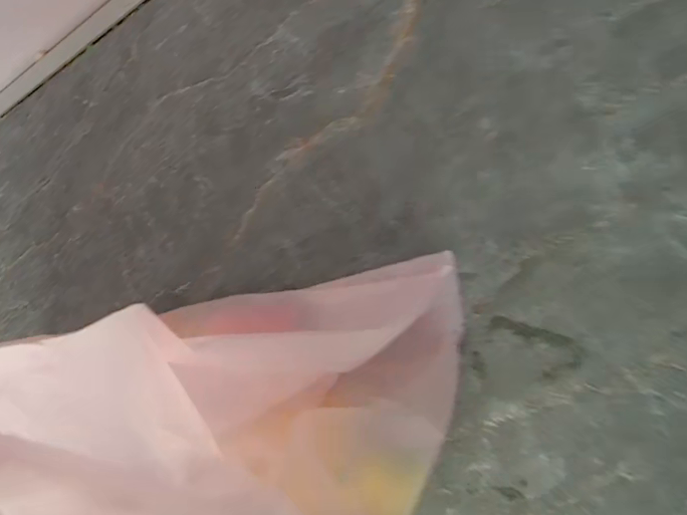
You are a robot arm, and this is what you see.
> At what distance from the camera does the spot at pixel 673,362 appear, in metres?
0.350 m
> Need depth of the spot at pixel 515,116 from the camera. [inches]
14.8 in
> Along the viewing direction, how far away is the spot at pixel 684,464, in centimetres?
34.8 cm
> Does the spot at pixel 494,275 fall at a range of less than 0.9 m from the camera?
yes
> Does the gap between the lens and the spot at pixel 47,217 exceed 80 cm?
no
